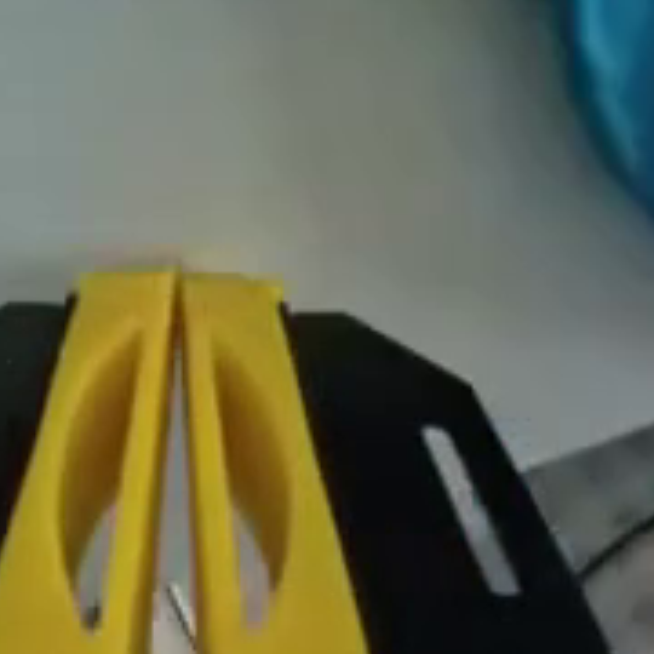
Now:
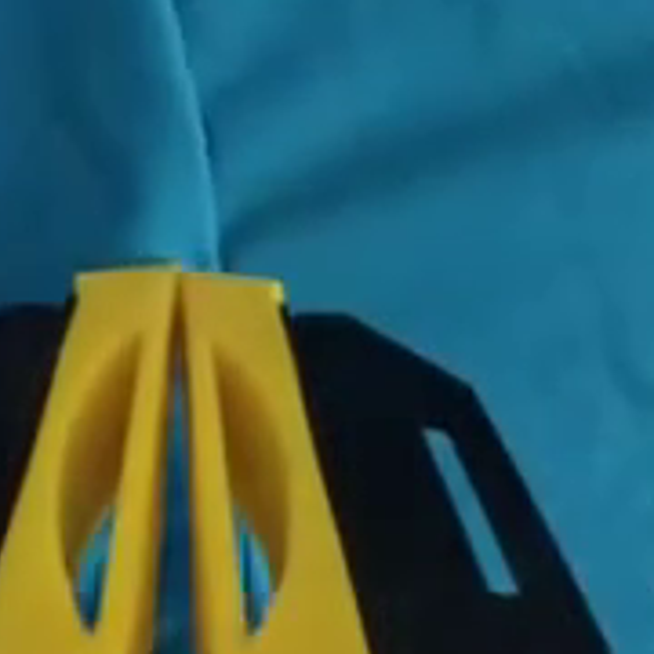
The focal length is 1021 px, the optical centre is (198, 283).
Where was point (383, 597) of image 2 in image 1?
on the gripper
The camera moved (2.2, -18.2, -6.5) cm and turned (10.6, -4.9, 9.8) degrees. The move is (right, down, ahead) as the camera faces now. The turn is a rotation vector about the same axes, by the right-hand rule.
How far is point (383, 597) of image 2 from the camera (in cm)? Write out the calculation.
Same point in image 1: it moves with the camera, so can't triangulate
Estimated depth: about 8.1 cm
